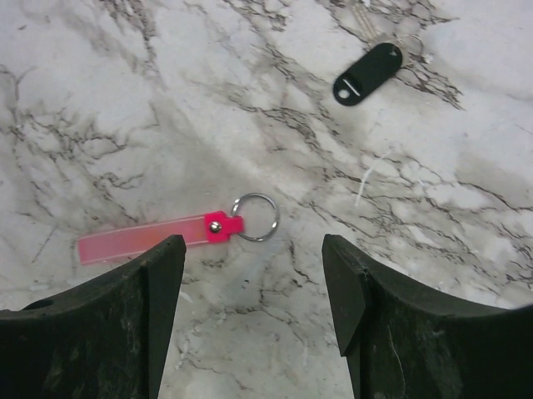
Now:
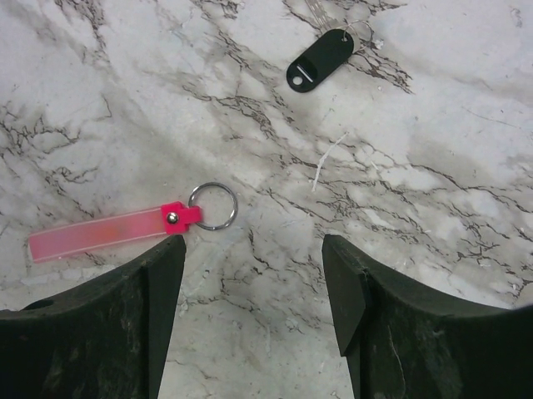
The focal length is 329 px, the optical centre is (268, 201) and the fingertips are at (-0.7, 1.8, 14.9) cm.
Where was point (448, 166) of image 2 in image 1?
[498, 185]
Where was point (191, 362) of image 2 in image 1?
[227, 371]
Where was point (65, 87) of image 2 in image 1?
[115, 96]
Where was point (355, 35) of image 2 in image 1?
[404, 49]
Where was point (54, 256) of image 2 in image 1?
[99, 259]
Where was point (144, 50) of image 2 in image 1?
[192, 61]
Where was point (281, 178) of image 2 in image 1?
[324, 191]
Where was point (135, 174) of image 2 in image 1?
[179, 183]
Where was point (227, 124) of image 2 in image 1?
[272, 135]
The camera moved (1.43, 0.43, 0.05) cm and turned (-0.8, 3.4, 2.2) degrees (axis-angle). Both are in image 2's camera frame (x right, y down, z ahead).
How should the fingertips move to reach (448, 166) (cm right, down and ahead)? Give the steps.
Same point in image 1: (498, 185)
Lens distortion: small, but the parallax is too slight for a reliable depth
Estimated depth ≈ 20.2 cm
Right of the camera ≈ 11.2 cm
Down from the camera ≈ -2.1 cm
From the fingertips = (right, down, depth) − fingertips = (11.2, -2.1, 20.2) − (-0.7, 1.8, 14.9) = (11.9, -3.9, 5.3) cm
Would closing now pinch that exact spot? no
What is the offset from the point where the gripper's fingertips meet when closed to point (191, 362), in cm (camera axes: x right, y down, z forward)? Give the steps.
Same point in image 1: (227, 371)
Lens distortion: small
Without the rotation = (227, 371) rotated by (0.8, -3.4, -2.2) degrees = (214, 368)
Disparity in x = 214 − 191 = 23 px
Pixels from centre = 214 − 268 = -54 px
Depth = (focal length × move right − pixels from centre × move ahead) ÷ disparity = (329 × 1.43 − (-54) × 0.05) ÷ 23 = (470.47 − (-2.7)) ÷ 23 = 473.17 ÷ 23 = 20.6 cm
Right of the camera = (x − centre x) × depth ÷ focal length = (191 − 268) × 20.6 ÷ 329 = -4.8 cm
Down from the camera = (y − centre y) × depth ÷ focal length = (362 − 201) × 20.6 ÷ 329 = 10.1 cm
From the fingertips = (right, down, depth) − fingertips = (-4.8, 10.1, 20.6) − (-0.7, 1.8, 14.9) = (-4.1, 8.3, 5.7) cm
Would closing now pinch that exact spot? no
